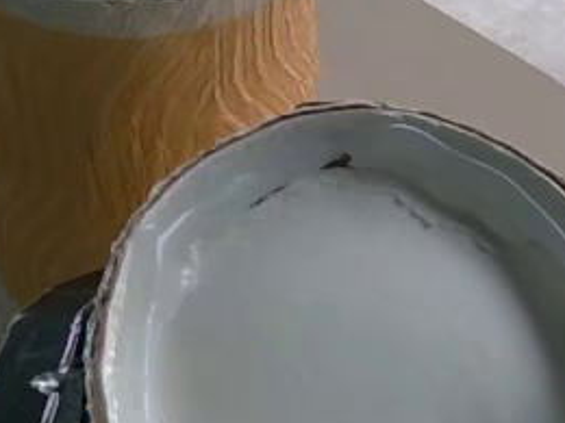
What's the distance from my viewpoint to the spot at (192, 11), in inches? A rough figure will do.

4in or so.

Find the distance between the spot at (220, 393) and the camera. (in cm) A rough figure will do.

Around 7cm.

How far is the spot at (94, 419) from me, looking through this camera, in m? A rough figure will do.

0.07m.

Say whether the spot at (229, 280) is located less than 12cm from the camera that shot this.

Yes

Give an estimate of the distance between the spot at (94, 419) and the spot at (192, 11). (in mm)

Around 60mm, point to point.

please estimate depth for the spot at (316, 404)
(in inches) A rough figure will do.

About 3in from the camera.

